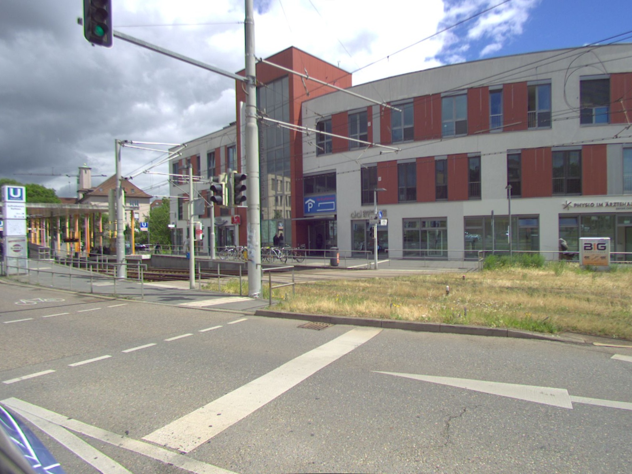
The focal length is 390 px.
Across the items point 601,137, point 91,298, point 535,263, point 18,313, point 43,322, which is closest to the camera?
point 43,322

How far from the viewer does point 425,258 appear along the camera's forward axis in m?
21.2

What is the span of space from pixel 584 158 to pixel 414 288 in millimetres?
17447

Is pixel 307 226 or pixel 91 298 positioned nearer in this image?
pixel 91 298

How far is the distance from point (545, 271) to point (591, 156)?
34.6ft

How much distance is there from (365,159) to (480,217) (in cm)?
870

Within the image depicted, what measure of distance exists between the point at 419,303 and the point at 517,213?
58.2 feet

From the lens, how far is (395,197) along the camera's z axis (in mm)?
26742

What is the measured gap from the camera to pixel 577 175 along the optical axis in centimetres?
2260

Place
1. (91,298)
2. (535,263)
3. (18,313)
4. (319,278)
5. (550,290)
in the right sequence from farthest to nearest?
(535,263), (319,278), (91,298), (550,290), (18,313)

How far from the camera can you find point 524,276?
14.5 meters

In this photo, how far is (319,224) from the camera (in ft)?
107

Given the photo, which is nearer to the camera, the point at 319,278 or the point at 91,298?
the point at 91,298

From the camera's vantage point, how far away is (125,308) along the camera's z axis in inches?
373

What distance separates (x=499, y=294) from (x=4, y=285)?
17.8m

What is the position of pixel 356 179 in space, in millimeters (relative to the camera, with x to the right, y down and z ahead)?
(2965, -4037, 28458)

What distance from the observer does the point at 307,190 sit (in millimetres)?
32369

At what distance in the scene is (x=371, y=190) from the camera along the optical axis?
27952 millimetres

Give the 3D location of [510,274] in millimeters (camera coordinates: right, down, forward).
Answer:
(7716, 1455, 15322)

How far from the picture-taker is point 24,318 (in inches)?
333

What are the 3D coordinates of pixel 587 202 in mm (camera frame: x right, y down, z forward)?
(15907, -1946, 22415)

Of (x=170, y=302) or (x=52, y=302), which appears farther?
(x=52, y=302)

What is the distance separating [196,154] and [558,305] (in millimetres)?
41326
